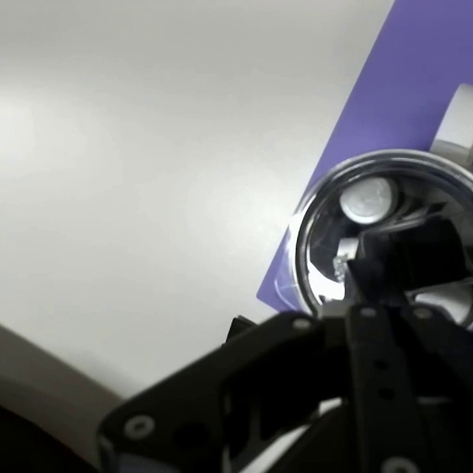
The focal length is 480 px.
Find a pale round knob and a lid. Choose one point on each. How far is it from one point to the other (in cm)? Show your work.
Pale round knob: pixel (368, 201), depth ≈ 18.5 cm
Lid: pixel (417, 172), depth ≈ 17.6 cm
Difference across the image ≈ 1.9 cm
Depth difference = 18.5 − 17.6 = 0.9 cm
Distance = √(difference across the image² + depth difference²) = √(1.9² + 0.9²) = 2.1 cm
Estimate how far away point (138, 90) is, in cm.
33.7
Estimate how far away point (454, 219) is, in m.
0.17
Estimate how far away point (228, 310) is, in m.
0.34
